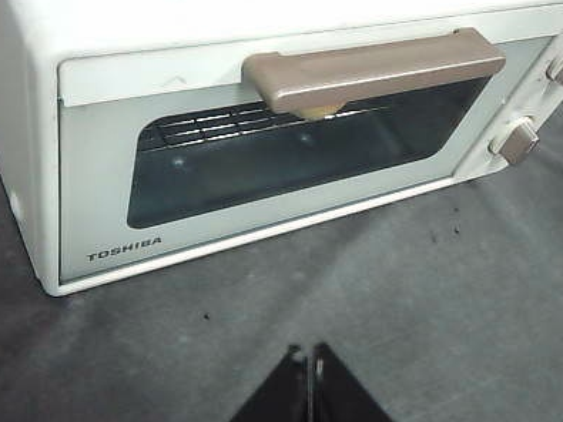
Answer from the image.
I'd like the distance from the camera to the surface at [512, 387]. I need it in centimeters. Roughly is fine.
About 43 centimeters
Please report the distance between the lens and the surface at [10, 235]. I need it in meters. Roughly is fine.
About 0.41 meters
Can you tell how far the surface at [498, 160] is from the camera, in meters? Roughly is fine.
About 0.51 meters
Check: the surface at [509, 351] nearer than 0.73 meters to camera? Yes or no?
Yes
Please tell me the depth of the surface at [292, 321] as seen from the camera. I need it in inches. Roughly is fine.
About 17 inches
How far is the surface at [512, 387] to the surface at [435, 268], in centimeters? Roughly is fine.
About 10 centimeters
